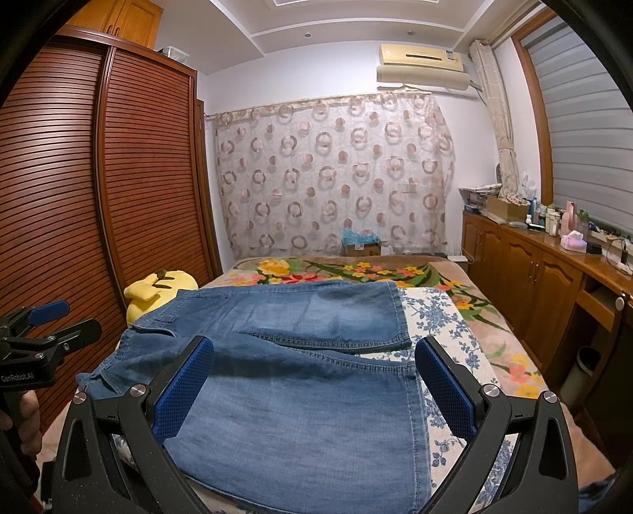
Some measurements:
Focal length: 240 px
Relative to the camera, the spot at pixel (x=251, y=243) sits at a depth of 236.5 cm.
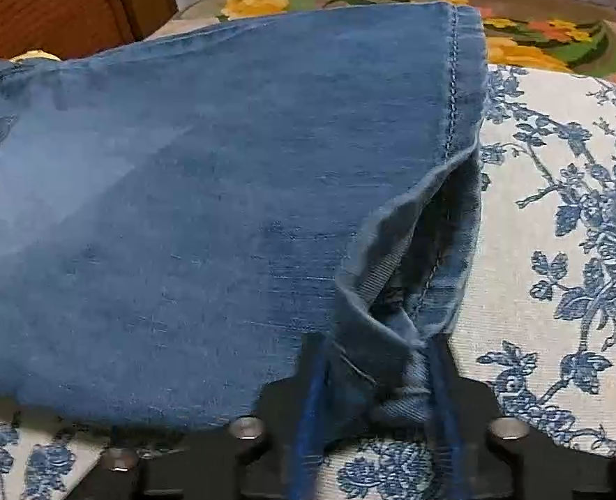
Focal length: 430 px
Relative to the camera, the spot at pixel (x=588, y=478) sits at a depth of 6.0 cm.
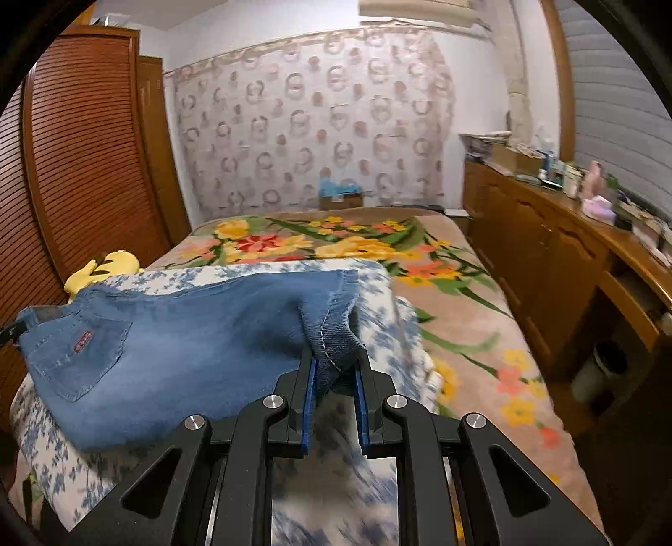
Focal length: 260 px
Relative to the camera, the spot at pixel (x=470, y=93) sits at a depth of 137.9 cm.
